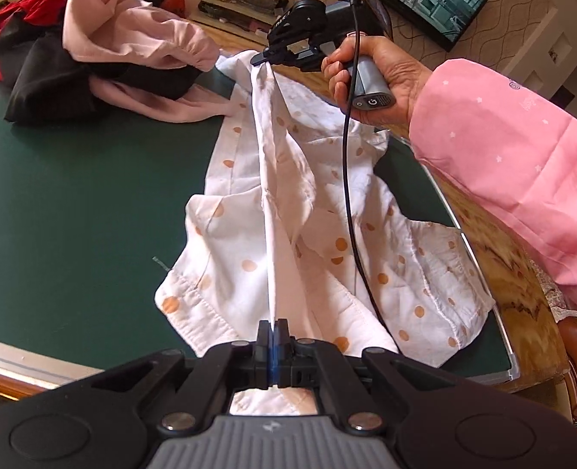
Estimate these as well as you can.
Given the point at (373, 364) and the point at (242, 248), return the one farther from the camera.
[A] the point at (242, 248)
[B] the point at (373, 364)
[A]
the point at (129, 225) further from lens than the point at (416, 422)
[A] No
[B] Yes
[B]
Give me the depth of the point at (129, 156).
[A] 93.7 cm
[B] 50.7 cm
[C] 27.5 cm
[C]
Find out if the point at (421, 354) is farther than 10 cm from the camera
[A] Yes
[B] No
[A]
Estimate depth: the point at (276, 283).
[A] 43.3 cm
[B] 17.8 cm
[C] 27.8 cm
[B]
